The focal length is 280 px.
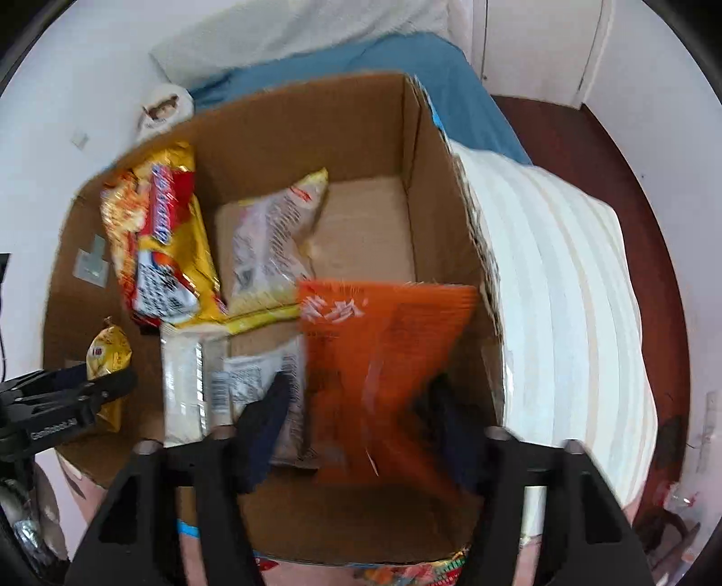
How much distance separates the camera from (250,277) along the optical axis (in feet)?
0.697

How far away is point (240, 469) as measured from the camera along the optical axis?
0.216ft

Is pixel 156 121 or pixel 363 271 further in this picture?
pixel 156 121

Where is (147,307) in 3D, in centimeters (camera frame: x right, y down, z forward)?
(-18.9, -0.3, 20.1)

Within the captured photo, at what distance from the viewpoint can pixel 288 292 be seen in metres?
0.205

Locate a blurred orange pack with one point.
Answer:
[384,352]

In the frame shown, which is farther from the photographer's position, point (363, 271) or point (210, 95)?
point (210, 95)

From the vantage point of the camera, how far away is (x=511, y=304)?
216 millimetres

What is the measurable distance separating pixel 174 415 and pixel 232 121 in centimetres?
24.3

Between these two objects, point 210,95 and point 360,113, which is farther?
point 210,95

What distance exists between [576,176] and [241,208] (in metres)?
1.488

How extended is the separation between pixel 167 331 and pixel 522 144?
1.498 metres

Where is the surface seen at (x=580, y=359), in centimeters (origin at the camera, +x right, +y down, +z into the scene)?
(21.4, 4.6, 19.7)

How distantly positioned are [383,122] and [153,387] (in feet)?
1.015

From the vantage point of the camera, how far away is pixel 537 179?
0.858 feet

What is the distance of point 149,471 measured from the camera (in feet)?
0.170

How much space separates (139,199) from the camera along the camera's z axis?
0.170 m

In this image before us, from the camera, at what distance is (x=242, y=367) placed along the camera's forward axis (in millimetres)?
205
